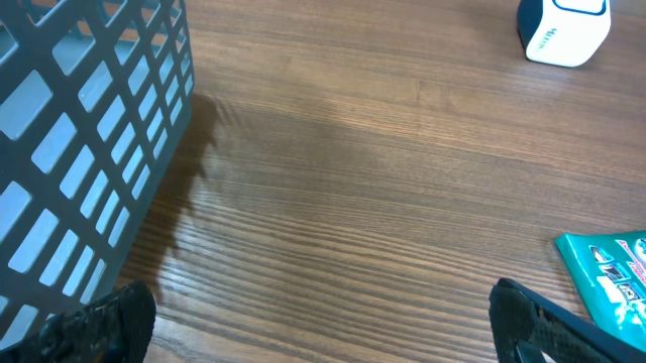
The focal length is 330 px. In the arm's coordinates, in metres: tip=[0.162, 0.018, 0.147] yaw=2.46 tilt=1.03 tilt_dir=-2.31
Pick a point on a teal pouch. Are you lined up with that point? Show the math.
Teal pouch: at (604, 258)
Going straight down, the gripper lands at: (299, 353)
Error right in the picture ≈ 0.258 m
Error up in the picture ≈ 0.075 m
Picture right, in the arm's axes = (cos(yaw), sin(yaw)) = (cos(2.46), sin(2.46)) = (-0.777, 0.630)
Picture up, in the arm's axes = (-sin(yaw), cos(yaw)) = (-0.630, -0.777)
Move = error right × picture right + error up × picture up = 0.258 × (-0.777, 0.630) + 0.075 × (-0.630, -0.777) = (-0.248, 0.104) m
Goal = tip + move = (0.162, 0.018) + (-0.248, 0.104) = (-0.086, 0.122) m
Distance to move = √((-0.248)² + 0.104²) = 0.269 m
Lined up (within 0.02 m)? 0.269 ≥ 0.02, so no
